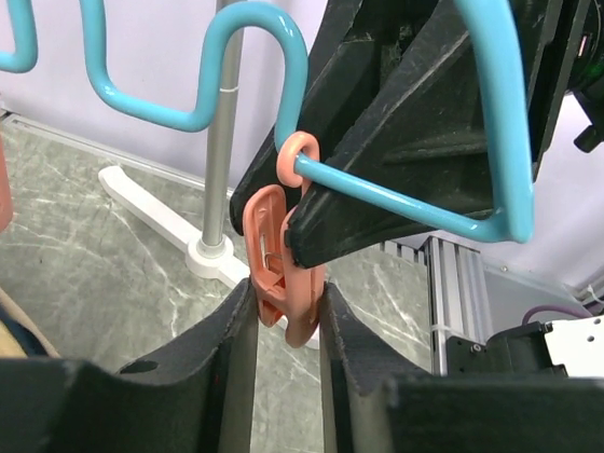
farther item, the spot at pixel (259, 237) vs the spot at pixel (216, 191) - The spot at pixel (216, 191)
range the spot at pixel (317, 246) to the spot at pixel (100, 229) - 49 centimeters
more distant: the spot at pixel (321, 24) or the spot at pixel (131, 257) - The spot at pixel (131, 257)
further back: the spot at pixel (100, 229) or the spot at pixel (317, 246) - The spot at pixel (100, 229)
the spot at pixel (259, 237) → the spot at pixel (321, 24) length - 7 centimeters
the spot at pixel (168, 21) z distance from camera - 53 centimeters
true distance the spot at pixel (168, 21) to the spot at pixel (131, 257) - 30 centimeters
